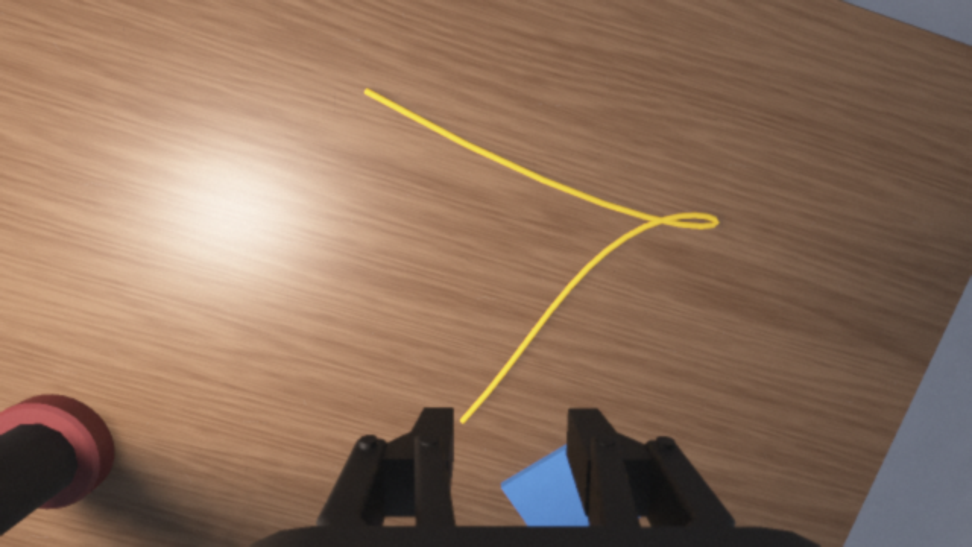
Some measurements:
### What forward advance puts the fingertips level with the spot at (687, 363)?
Options: 25 cm | 13 cm | 47 cm
25 cm

### What translation, sideways and vertical only, points the jaws at the spot at (436, 134)?
Options: 4 cm left, 11 cm up | 4 cm left, 11 cm down | 4 cm right, 11 cm down | 4 cm right, 11 cm up
4 cm left, 11 cm up

### On which side, left or right, of the fingers is the spot at (687, 363)?
Options: left | right
right

### What move in the gripper's own frame would carry the fingertips to the spot at (535, 520)?
Options: 4 cm left, 21 cm down, 24 cm forward | 4 cm right, 21 cm up, 24 cm forward | 4 cm left, 21 cm up, 24 cm forward | 4 cm right, 21 cm down, 24 cm forward
4 cm right, 21 cm down, 24 cm forward

### how far is the spot at (436, 134) in front of gripper along the direction its pointing
Options: 25 cm | 15 cm
25 cm

